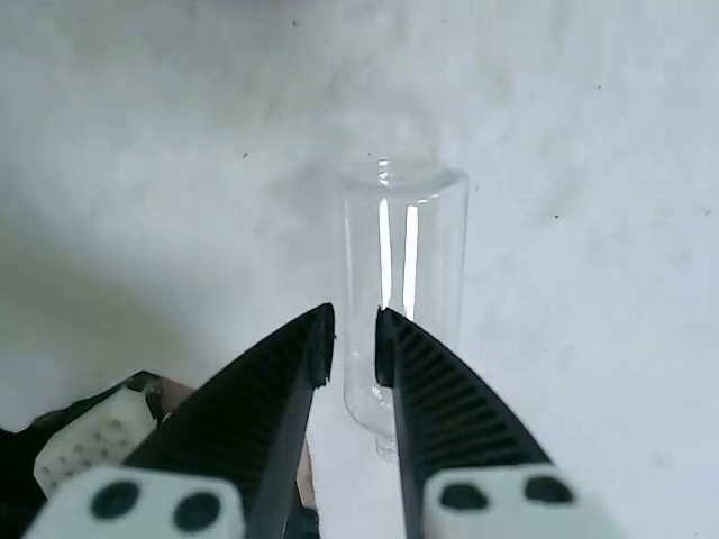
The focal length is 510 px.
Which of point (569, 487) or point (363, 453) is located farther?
point (363, 453)

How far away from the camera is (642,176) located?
181mm

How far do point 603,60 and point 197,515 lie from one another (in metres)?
0.173

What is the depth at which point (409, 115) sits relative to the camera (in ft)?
0.562

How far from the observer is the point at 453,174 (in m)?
0.179

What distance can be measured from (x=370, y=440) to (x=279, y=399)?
0.469ft

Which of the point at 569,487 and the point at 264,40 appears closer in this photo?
the point at 569,487

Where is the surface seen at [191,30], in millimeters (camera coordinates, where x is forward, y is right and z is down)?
(161, -56, -76)

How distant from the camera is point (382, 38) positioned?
0.162 metres

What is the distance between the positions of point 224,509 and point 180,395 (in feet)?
0.506

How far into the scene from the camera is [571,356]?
21.0 cm

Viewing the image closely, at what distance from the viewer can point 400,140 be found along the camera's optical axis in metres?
0.174

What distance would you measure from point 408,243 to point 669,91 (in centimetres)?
10.1

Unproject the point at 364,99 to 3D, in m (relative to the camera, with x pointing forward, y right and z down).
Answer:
(0.169, -0.001, -0.057)

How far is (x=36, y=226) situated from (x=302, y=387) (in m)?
0.134

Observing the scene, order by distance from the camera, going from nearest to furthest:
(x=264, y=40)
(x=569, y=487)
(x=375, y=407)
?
(x=569, y=487) < (x=264, y=40) < (x=375, y=407)

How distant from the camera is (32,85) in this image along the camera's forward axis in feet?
0.544

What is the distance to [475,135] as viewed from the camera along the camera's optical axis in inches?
6.86

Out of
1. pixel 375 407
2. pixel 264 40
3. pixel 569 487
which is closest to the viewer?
pixel 569 487

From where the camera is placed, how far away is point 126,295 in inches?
7.73

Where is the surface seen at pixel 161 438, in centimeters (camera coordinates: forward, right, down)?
(8.9, -3.6, 3.0)

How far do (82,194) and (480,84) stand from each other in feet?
0.470
